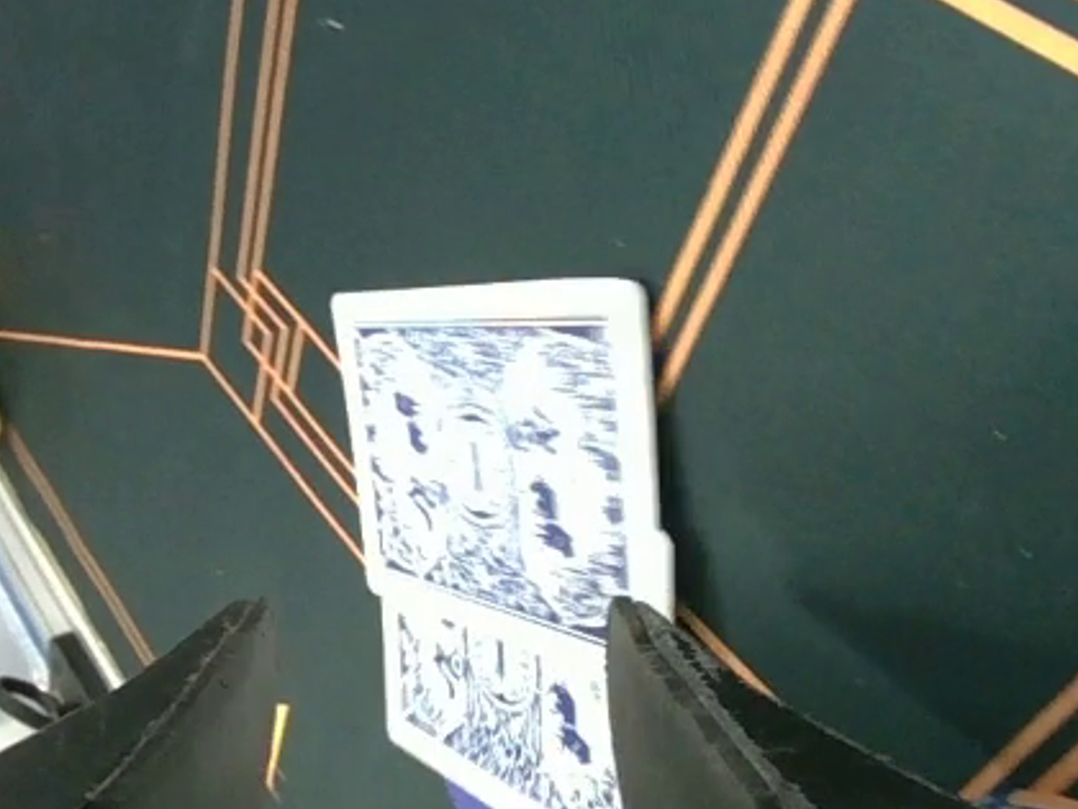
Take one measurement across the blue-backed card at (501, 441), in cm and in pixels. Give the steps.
Physical size ≈ 5.8 cm
Edges: (487, 286), (518, 618)
Apparent size = √((518 − 487)² + (618 − 286)²) = 333 px
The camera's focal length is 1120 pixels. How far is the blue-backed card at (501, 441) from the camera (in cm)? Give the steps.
Depth = focal length × physical size ÷ apparent size = 1120 × 5.8 ÷ 333 = 19.5 cm
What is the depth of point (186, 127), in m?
0.260
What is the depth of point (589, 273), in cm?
16.9
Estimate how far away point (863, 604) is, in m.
0.145
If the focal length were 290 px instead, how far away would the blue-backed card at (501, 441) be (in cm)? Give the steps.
Depth = focal length × physical size ÷ apparent size = 290 × 5.8 ÷ 333 = 5.1 cm
